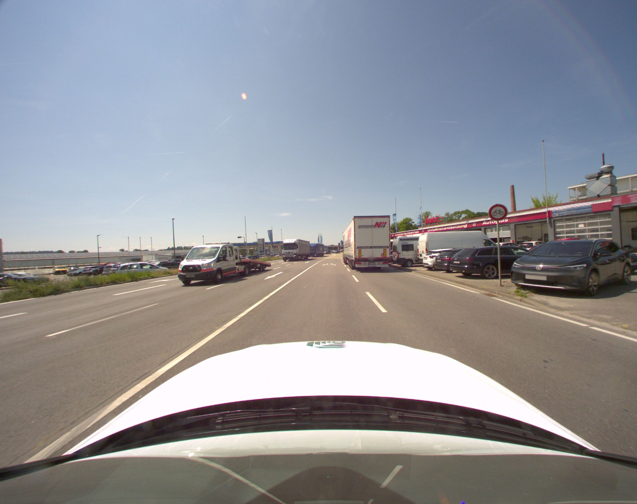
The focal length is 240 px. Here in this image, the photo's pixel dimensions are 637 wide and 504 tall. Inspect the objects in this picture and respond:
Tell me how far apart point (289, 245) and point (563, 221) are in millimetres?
36459

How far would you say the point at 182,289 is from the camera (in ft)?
37.0

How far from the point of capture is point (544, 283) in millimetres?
7473

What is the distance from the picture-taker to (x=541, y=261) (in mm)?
7426

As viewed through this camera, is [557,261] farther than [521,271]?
No

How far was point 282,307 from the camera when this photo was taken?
21.6 feet

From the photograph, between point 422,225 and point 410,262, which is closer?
point 410,262

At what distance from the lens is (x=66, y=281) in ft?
39.9

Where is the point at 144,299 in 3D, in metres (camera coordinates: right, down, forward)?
(-6.48, 1.76, 8.64)

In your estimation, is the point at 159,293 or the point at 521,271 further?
the point at 159,293

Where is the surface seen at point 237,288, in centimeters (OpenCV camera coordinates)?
(-374, 165, 1047)

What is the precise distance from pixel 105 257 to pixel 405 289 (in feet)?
329

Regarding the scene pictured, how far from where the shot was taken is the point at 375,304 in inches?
264

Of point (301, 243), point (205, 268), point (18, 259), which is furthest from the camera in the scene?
point (18, 259)

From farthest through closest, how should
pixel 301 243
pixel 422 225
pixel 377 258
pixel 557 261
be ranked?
pixel 301 243, pixel 422 225, pixel 377 258, pixel 557 261

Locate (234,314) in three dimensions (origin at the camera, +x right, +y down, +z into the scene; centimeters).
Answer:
(-219, 155, 589)

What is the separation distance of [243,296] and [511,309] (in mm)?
7917

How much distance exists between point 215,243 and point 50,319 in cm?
912

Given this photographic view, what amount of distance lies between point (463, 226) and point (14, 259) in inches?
4244

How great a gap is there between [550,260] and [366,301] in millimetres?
5790

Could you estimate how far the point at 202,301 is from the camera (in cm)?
793

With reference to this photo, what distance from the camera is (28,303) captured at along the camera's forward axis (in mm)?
9112

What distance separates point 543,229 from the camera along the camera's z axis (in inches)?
1234
